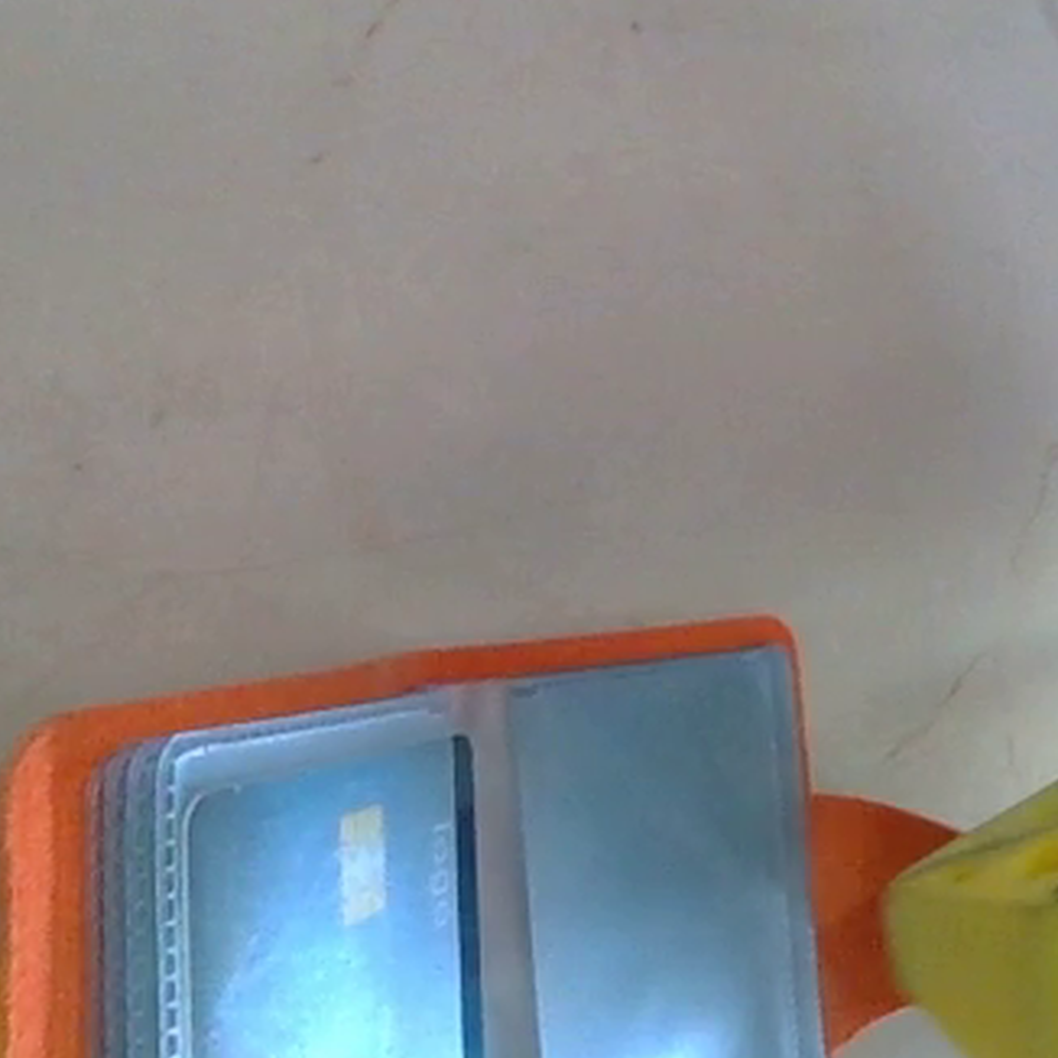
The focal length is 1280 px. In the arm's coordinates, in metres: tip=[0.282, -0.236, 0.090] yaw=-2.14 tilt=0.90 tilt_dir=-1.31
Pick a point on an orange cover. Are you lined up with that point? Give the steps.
Orange cover: at (864, 845)
Spot straight below the gripper: (300, 919)
Error right in the picture: about 0.107 m
Error up in the picture: about 0.000 m
Picture right, in the arm's axes = (cos(yaw), sin(yaw)) = (cos(-2.14), sin(-2.14)) = (-0.539, -0.842)
Picture up, in the arm's axes = (-sin(yaw), cos(yaw)) = (0.842, -0.539)
Move = error right * picture right + error up * picture up = 0.107 * (-0.539, -0.842) + 0.000 * (0.842, -0.539) = (-0.058, -0.090) m
New position = tip + move = (0.282, -0.236) + (-0.058, -0.090) = (0.224, -0.326) m
Length of the move = sqrt((-0.058)^2 + (-0.090)^2) = 0.107 m
Lined up (within 0.02 m)? 0.107 >= 0.02, so no
